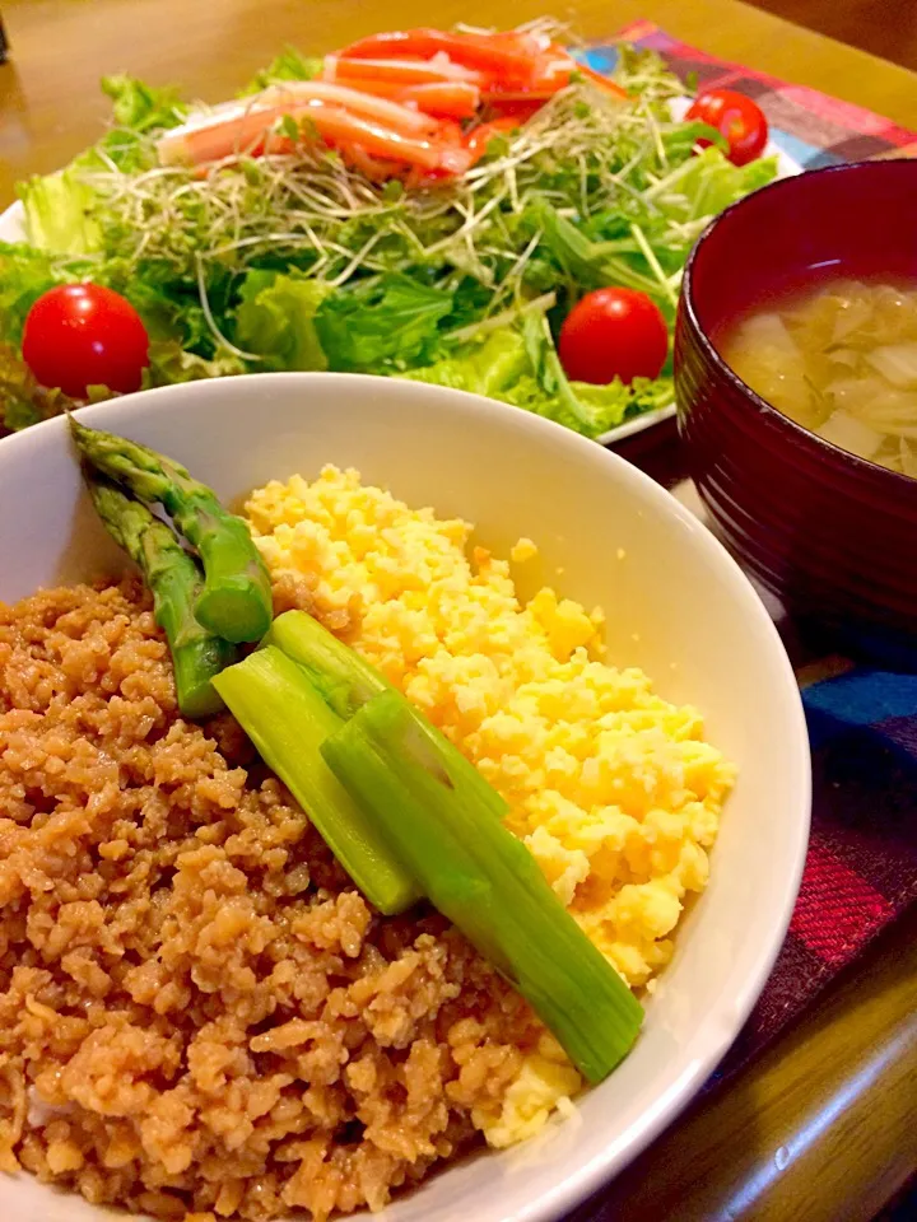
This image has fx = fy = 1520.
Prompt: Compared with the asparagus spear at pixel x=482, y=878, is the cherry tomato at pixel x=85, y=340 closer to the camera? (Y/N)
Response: N

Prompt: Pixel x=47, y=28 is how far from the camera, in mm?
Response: 477 mm

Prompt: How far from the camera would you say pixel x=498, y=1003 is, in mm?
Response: 206 mm

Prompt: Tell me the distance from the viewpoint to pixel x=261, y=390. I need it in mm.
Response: 253 mm

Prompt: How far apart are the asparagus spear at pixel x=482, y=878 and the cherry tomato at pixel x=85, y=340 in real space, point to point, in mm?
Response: 182 mm

